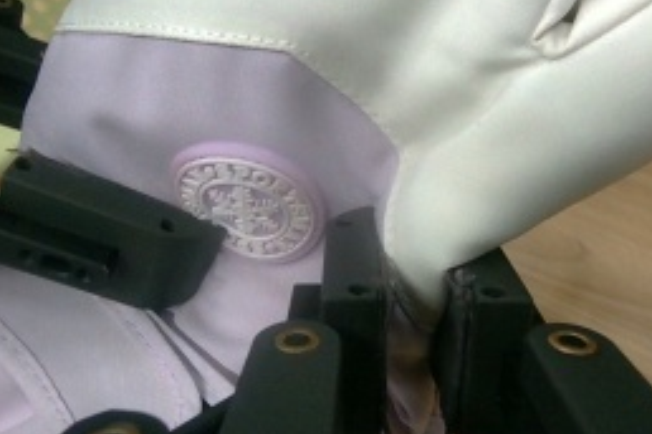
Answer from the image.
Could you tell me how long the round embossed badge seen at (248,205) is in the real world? Roughly 2.7 centimetres.
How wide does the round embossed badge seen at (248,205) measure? That'd be about 1.6 centimetres.
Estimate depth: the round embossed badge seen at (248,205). I'd say 9.5 centimetres.
